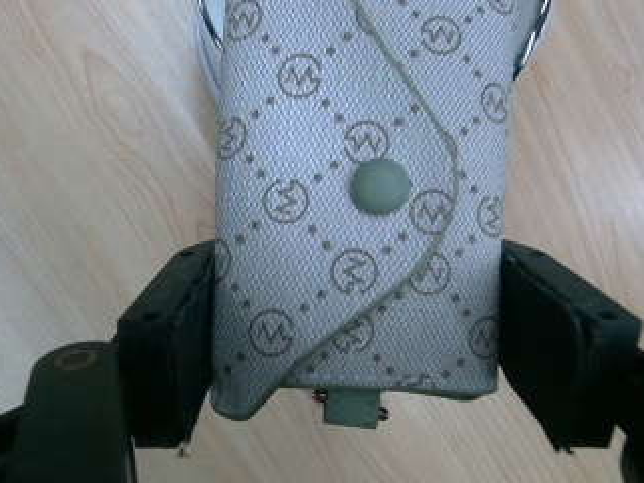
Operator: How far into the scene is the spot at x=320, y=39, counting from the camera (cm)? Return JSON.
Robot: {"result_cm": 7.8}
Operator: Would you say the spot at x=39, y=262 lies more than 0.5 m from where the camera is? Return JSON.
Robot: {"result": false}
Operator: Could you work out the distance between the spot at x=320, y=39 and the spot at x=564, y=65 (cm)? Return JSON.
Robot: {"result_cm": 25.6}
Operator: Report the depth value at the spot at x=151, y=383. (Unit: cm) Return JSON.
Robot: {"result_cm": 6.6}
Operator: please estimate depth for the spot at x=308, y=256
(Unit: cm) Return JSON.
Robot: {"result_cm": 7.8}
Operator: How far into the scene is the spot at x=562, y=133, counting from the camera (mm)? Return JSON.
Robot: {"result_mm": 274}
